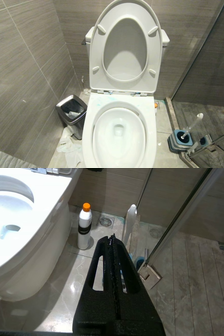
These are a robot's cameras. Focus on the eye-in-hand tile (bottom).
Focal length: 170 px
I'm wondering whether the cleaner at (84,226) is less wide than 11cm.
Yep.
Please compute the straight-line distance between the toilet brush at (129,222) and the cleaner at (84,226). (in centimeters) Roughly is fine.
31cm.
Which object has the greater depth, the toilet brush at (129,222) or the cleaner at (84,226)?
The cleaner.
